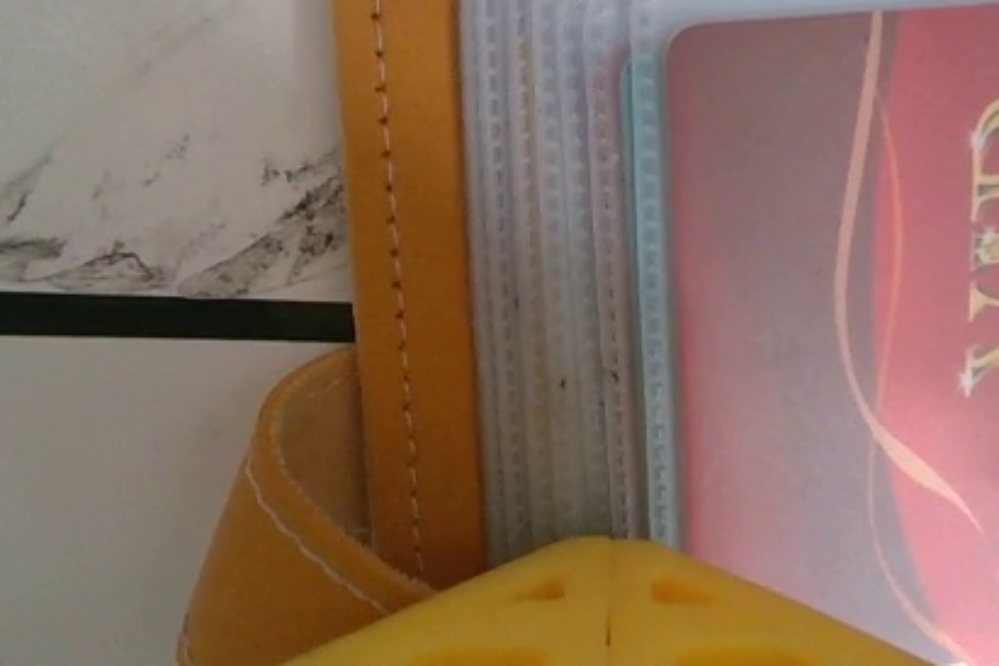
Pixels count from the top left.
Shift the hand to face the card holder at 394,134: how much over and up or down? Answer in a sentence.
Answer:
Lining up the fingers on the card holder at 394,134 means moving them 0.019 m left and 0.043 m up.
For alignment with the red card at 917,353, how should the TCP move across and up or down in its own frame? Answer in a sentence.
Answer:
The gripper is lined up with the red card at 917,353 once it moves 0.030 m right and 0.021 m up.
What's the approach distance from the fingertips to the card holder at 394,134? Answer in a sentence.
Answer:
In the pointing direction, the distance still to close between the jaws and the card holder at 394,134 is 0.011 m.
